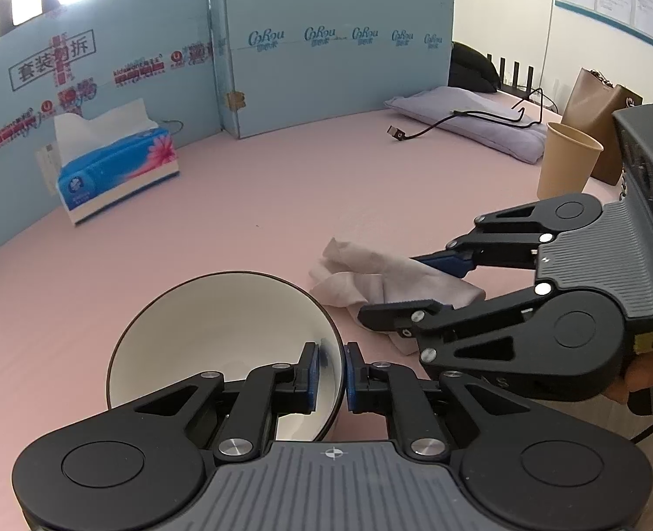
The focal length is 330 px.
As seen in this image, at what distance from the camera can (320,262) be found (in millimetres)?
226

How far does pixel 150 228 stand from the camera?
291mm

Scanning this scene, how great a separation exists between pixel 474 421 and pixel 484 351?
0.190 feet

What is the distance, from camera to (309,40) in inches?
15.79

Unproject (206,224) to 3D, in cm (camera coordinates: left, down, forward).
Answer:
(11.3, -3.9, 29.2)

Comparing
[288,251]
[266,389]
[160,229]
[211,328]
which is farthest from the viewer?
[160,229]

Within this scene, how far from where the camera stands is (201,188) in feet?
1.12

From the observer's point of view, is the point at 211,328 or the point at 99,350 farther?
the point at 99,350

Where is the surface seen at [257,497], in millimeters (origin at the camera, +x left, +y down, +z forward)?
(12, 38, 43)

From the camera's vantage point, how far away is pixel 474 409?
7.0 centimetres

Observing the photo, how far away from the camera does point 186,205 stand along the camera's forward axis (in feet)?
1.05

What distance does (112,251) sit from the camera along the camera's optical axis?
0.880 feet

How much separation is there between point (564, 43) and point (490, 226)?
6.402 ft

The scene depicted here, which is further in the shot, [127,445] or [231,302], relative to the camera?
[231,302]

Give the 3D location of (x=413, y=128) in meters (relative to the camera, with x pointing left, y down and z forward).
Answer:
(-0.138, -0.220, 0.479)

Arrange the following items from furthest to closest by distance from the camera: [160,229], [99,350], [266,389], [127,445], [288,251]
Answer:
1. [160,229]
2. [288,251]
3. [99,350]
4. [266,389]
5. [127,445]

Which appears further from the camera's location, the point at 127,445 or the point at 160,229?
the point at 160,229

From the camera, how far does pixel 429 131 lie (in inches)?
18.55

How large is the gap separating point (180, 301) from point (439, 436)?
0.472 ft

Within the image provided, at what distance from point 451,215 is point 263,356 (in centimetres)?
22.6

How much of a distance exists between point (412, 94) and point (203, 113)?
0.39 m

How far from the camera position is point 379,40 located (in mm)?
455

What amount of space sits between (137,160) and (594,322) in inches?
16.53
